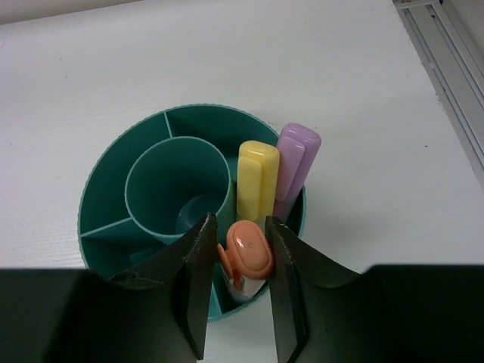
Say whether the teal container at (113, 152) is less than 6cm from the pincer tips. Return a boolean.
False
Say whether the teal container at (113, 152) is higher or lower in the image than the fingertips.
In the image, the teal container at (113, 152) appears higher than the fingertips.
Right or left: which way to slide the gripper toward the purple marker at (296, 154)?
For alignment with the purple marker at (296, 154), the direction of travel is right.
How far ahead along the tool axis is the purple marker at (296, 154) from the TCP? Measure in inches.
In the pointing direction, the distance still to close between the jaws and the purple marker at (296, 154) is 1.1in.
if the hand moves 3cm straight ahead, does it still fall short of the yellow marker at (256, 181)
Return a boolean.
False
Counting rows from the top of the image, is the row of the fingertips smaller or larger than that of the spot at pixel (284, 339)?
The row number is smaller for the fingertips.
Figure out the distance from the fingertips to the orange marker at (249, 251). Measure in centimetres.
Distance from the claw tips to the orange marker at (249, 251) is estimated at 3.5cm.
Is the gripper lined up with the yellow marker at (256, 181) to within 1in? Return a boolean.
True
